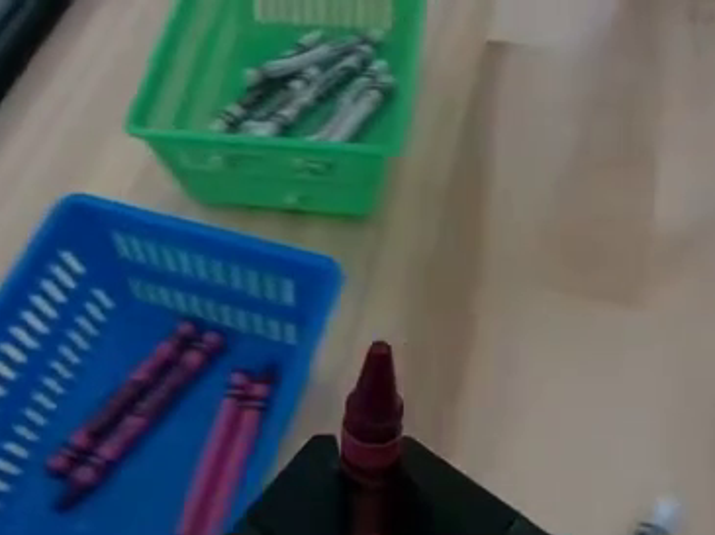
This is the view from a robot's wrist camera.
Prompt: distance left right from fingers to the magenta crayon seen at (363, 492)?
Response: That's 0.3 cm to the left.

